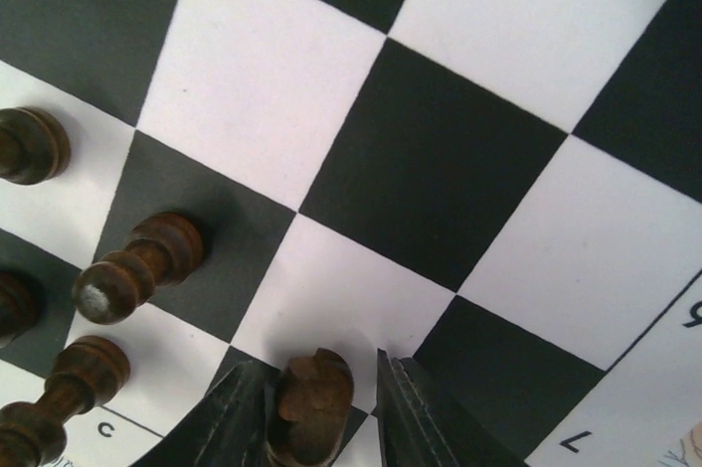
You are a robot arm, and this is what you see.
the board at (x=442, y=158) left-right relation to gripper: right
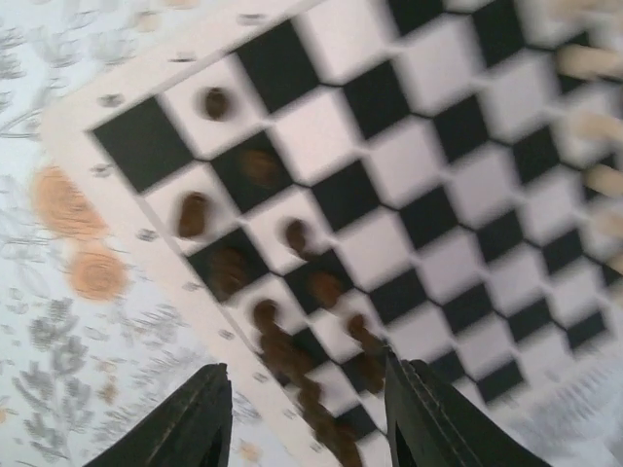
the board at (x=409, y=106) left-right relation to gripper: right
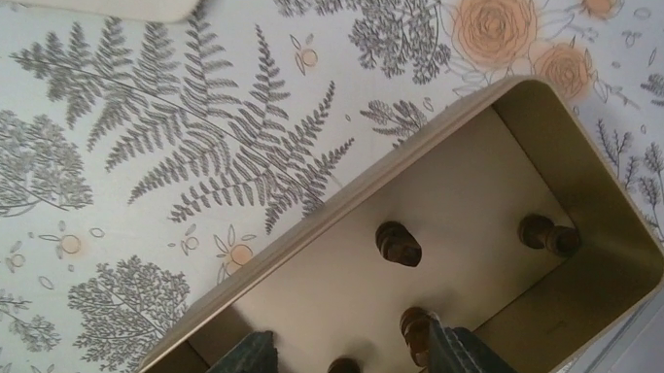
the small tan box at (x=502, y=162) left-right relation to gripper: right
